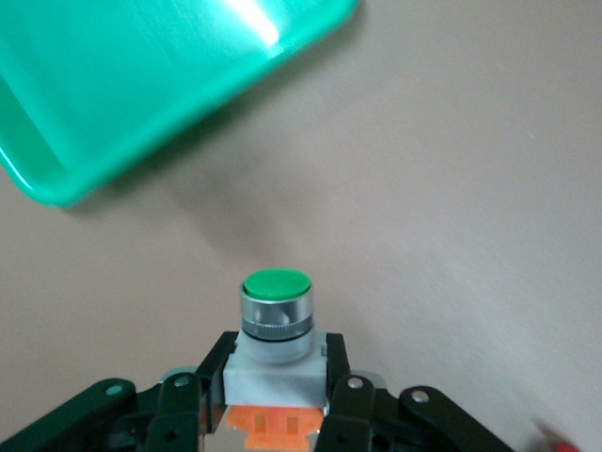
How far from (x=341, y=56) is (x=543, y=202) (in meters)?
0.162

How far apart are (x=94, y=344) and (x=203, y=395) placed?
21.5 centimetres

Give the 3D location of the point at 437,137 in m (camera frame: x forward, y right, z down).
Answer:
(0.235, 0.086, -0.060)

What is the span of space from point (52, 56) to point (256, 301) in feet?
0.785

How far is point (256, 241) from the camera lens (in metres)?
0.256

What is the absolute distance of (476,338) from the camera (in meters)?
0.258

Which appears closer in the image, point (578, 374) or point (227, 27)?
point (227, 27)

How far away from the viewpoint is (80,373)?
285mm

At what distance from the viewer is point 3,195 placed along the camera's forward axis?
0.262 metres

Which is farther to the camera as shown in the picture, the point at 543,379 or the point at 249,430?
the point at 543,379

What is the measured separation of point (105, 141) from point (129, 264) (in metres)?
0.087

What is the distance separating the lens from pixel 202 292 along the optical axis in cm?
26.5

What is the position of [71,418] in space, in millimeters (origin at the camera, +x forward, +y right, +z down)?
(96, -62, 50)

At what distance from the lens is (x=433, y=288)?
9.97 inches

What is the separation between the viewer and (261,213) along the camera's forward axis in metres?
0.252

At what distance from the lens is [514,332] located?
0.838 feet

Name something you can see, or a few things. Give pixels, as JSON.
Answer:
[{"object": "tray", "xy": [113, 142]}]
